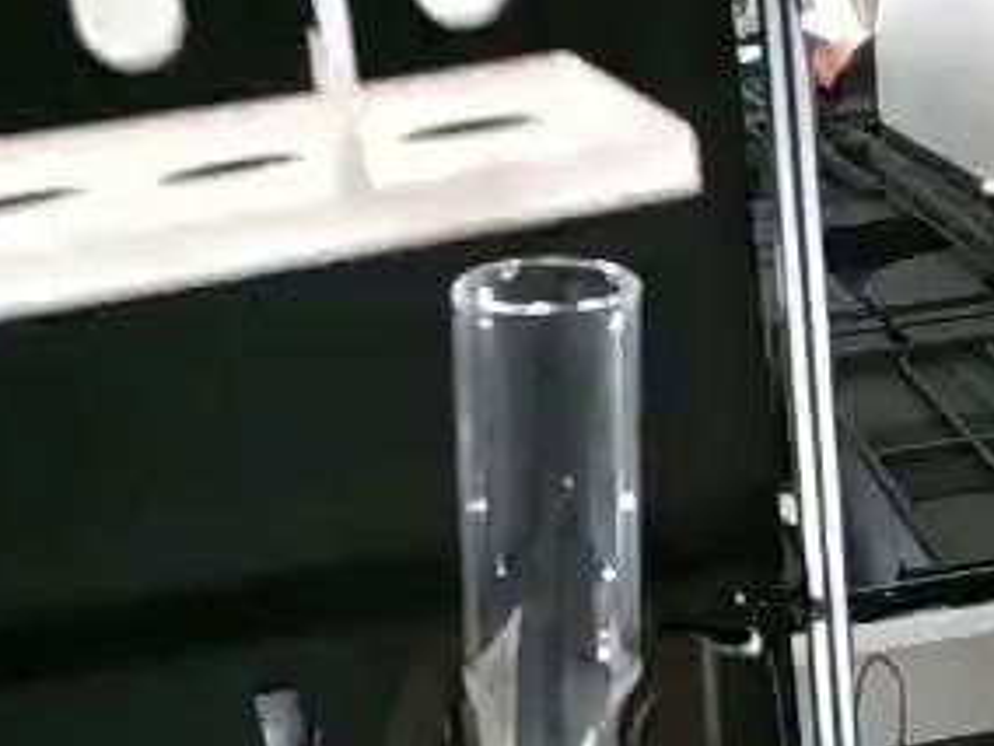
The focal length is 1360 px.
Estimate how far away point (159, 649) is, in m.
1.41
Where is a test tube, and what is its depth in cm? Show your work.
Pixel: (544, 323)
Endpoints: (467, 672), (638, 672)
Size in the image = 638 − 467 = 171 px
Real size ≈ 1.8 cm
Distance = focal length × real size / size in the image = 1360 × 1.8 / 171 = 14.3 cm
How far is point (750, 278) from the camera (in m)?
1.38
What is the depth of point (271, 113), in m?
0.19
